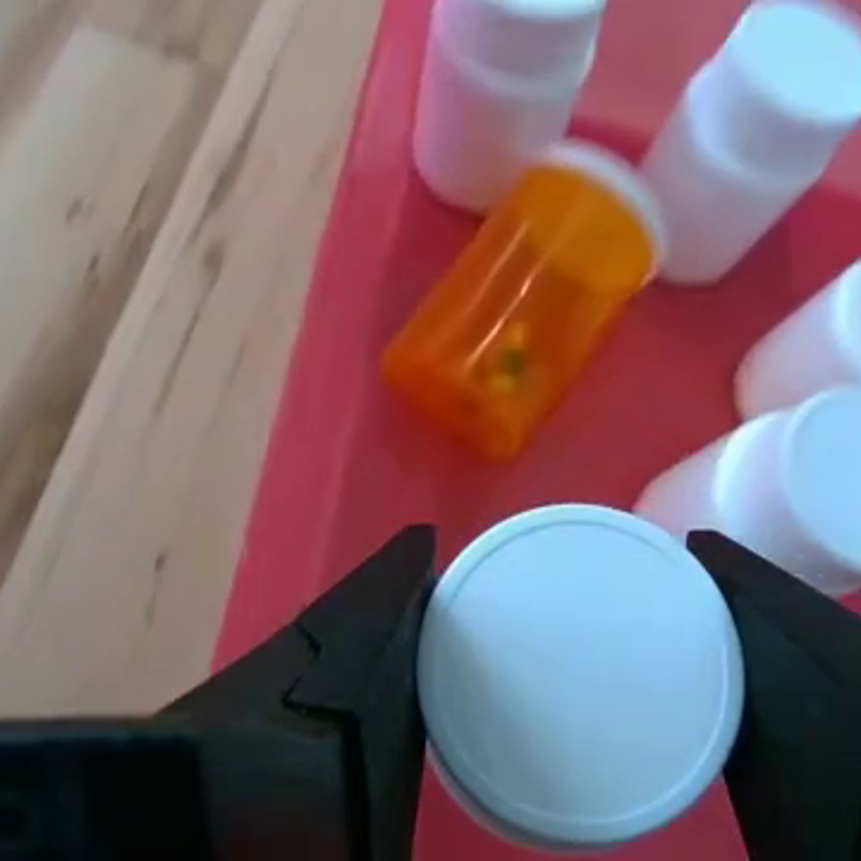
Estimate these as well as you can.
Asked which side of the white bottle at (780, 92) the translucent orange bottle at (489, 350) is on, which answer would be the truth, right or left?
A. left
B. right
A
Suppose the picture is reflected across a vertical line. Would the translucent orange bottle at (489, 350) then sit to the left or right of the white bottle at (780, 92)?
A. left
B. right
B
